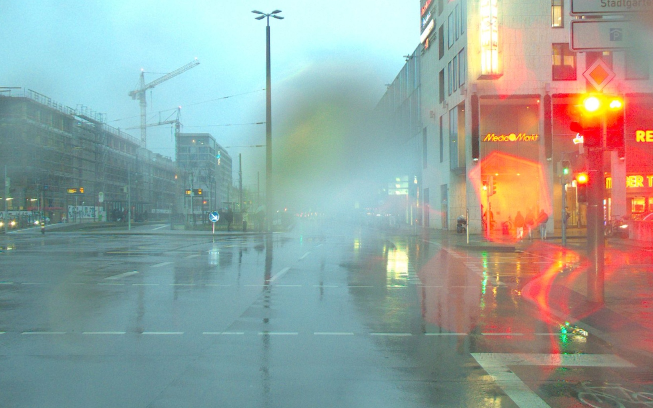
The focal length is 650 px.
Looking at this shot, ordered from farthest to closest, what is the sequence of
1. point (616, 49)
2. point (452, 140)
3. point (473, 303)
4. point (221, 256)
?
point (452, 140)
point (473, 303)
point (221, 256)
point (616, 49)

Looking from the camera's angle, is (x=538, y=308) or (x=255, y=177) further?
(x=255, y=177)

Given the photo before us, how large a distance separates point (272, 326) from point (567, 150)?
590cm

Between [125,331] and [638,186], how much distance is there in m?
50.5

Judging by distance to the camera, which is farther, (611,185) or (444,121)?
(444,121)

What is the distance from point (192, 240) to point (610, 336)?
109ft

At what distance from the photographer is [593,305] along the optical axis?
1020cm

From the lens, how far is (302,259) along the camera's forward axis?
19.2m

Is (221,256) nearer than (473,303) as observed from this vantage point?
Yes

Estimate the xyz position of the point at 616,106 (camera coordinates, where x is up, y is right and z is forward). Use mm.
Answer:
(6520, 20379, 44714)

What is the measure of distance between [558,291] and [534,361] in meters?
5.61

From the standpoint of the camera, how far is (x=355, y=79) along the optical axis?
184 ft

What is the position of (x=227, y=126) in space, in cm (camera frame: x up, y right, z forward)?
(526, -698, 4611)

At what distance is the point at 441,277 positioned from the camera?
54.0 meters

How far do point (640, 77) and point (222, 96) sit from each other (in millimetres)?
28969

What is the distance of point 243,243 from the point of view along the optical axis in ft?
129

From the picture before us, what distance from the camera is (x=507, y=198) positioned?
167 ft

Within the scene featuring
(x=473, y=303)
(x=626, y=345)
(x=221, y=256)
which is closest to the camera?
(x=626, y=345)

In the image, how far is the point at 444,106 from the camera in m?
51.1

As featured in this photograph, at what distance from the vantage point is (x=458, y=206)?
50.7 metres

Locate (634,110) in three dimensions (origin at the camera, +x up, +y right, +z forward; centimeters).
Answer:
(672, 2321, 4798)

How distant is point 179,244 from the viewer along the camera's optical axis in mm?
38913

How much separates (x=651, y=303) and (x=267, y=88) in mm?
38195
